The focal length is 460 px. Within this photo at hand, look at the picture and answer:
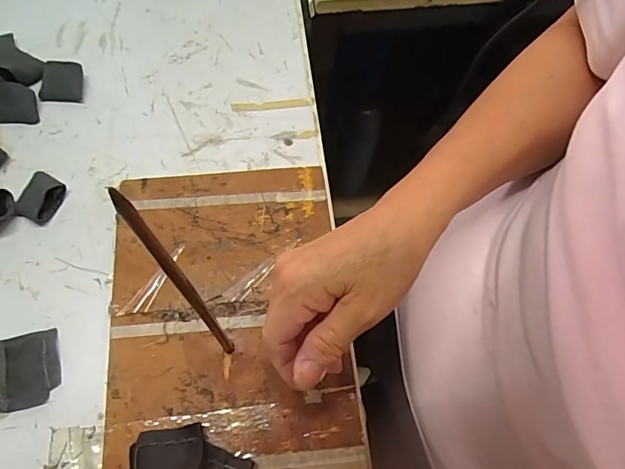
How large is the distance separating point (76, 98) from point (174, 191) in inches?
6.10

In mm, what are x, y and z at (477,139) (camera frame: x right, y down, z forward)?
(96, -56, 281)

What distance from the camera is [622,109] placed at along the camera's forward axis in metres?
0.22

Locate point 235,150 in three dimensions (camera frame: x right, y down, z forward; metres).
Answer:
(-0.072, -0.078, 0.421)

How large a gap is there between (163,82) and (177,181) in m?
0.12

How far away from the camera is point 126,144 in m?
0.41

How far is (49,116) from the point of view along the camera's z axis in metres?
0.42

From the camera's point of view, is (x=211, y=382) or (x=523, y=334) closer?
(x=523, y=334)

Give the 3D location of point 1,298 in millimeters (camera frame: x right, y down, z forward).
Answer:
(-250, 52, 347)

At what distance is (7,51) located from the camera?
428 millimetres

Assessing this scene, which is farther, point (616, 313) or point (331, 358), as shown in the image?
point (331, 358)

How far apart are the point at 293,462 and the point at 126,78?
15.03 inches

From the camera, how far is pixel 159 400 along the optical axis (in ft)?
1.03

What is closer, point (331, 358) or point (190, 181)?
point (331, 358)

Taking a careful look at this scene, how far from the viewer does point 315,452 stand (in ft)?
1.01

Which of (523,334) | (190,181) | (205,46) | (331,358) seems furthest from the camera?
(205,46)

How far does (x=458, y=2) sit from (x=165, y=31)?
326 millimetres

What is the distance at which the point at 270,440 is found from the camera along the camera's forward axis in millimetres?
308

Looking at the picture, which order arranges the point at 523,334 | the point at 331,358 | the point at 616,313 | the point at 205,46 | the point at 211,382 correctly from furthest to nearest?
the point at 205,46, the point at 211,382, the point at 523,334, the point at 331,358, the point at 616,313

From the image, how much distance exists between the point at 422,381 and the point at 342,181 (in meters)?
0.69

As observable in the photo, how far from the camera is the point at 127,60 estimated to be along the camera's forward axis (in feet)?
1.50

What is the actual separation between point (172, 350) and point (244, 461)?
93 millimetres

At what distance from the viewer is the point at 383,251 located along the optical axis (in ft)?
0.79
